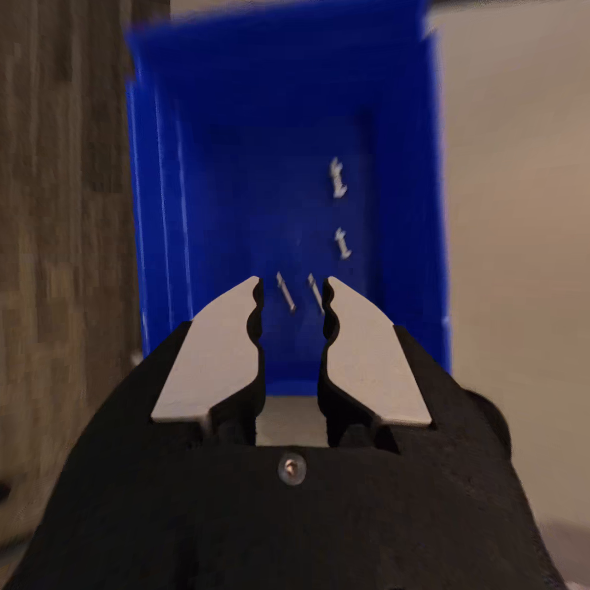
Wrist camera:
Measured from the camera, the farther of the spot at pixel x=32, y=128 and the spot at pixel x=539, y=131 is the spot at pixel x=32, y=128.
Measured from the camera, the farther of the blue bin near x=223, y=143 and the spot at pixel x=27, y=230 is the spot at pixel x=27, y=230.
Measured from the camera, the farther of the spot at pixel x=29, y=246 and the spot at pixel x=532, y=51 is the spot at pixel x=29, y=246.
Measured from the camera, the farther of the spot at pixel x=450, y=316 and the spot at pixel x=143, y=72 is the spot at pixel x=450, y=316.
